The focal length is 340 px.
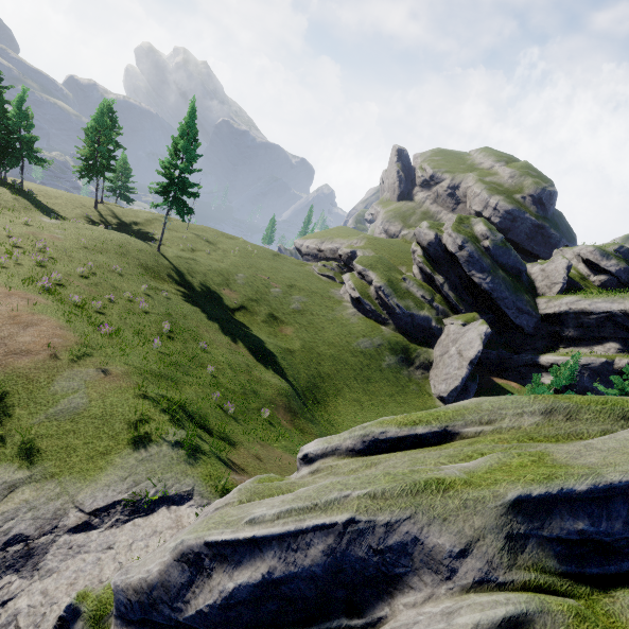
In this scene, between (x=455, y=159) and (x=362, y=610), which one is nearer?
(x=362, y=610)

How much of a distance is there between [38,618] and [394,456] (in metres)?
8.68

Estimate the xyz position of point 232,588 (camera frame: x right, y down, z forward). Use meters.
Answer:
(-1.27, 4.25, 5.24)

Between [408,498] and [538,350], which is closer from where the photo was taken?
[408,498]

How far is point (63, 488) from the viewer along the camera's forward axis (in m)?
9.96

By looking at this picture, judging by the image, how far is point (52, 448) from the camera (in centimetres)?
1092

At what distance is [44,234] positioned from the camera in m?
28.0

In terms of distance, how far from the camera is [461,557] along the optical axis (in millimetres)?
4254

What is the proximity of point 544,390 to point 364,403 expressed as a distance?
48.8ft

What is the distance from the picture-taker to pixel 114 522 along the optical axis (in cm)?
929

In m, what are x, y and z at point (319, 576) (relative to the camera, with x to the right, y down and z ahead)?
(0.08, 3.74, 4.84)

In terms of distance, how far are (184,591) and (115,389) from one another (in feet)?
32.3

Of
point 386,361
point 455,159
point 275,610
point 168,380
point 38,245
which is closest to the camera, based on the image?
point 275,610

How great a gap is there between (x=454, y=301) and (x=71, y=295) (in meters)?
39.1

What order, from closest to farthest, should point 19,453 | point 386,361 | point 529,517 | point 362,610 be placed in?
point 529,517, point 362,610, point 19,453, point 386,361

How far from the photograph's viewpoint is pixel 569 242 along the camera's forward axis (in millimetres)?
63028

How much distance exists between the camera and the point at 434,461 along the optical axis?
18.7 ft

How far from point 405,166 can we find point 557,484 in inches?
3253

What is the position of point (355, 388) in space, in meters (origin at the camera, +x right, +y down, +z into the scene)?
(4.01, 7.22, 33.03)

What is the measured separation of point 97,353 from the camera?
1523 cm

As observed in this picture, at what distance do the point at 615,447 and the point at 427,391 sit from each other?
33.2m

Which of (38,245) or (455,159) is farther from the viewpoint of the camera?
(455,159)

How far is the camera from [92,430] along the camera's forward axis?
1167cm
